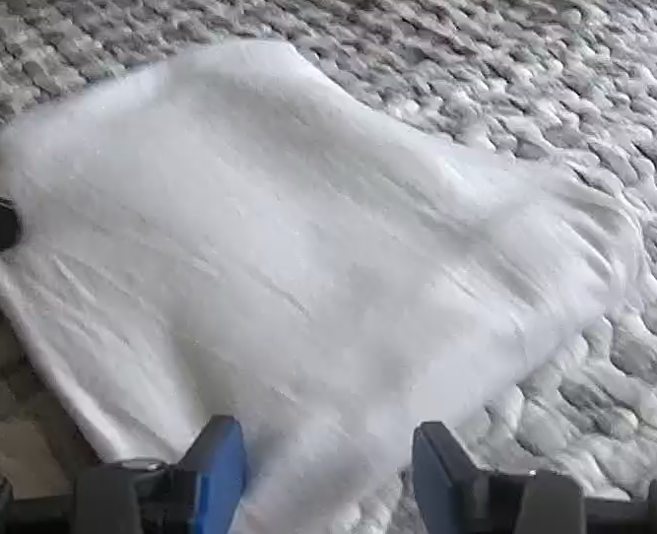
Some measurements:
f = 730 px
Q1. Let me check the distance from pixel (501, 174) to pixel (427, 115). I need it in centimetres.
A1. Around 8.1 cm.

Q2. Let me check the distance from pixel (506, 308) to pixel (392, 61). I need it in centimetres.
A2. Around 24.0 cm.

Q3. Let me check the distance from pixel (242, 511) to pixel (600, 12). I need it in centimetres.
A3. Around 46.0 cm.

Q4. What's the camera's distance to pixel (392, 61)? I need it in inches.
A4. Close to 16.0 in.

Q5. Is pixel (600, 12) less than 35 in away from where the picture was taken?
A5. yes

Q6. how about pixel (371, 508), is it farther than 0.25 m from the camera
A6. no

